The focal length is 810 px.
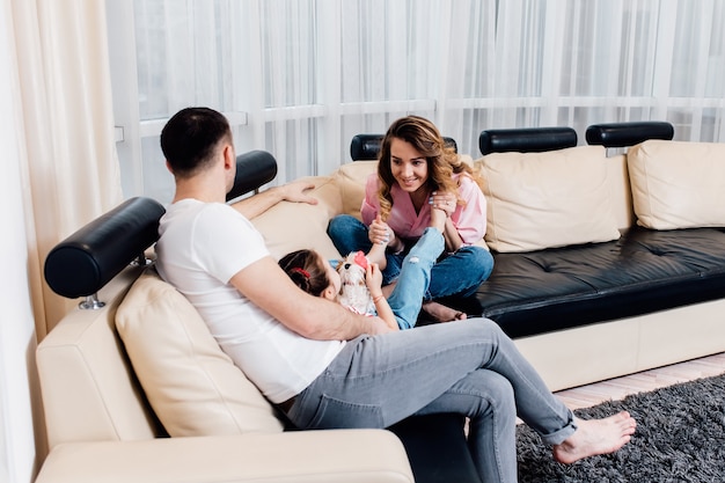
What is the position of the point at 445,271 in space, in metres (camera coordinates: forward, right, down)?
(2.61, 0.27, 0.10)

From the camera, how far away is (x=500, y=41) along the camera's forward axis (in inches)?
164

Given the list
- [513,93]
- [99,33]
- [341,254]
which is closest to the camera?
[99,33]

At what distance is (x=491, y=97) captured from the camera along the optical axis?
4172 mm

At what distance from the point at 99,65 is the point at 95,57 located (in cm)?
2

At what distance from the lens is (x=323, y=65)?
3.55m

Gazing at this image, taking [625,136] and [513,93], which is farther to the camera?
[513,93]

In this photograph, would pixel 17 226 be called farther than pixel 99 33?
No

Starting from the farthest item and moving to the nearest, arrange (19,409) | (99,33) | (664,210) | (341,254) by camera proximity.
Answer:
(664,210)
(341,254)
(99,33)
(19,409)

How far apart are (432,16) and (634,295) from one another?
1.84 m

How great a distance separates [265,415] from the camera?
1.62m

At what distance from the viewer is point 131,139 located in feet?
9.04

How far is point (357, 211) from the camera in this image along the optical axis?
291 cm

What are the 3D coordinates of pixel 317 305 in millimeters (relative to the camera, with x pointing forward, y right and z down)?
(1642, -91, 130)

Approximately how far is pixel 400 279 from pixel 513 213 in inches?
34.4

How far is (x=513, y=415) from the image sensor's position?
183cm

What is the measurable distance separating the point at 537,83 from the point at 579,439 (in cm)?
270

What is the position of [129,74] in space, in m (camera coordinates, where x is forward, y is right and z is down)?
(2.72, -0.79, -0.56)

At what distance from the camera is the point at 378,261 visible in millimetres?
2594

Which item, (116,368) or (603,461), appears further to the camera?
(603,461)

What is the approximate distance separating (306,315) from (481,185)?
1.48 meters

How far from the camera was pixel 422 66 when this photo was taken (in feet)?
12.9

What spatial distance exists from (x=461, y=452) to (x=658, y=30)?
3.63 m
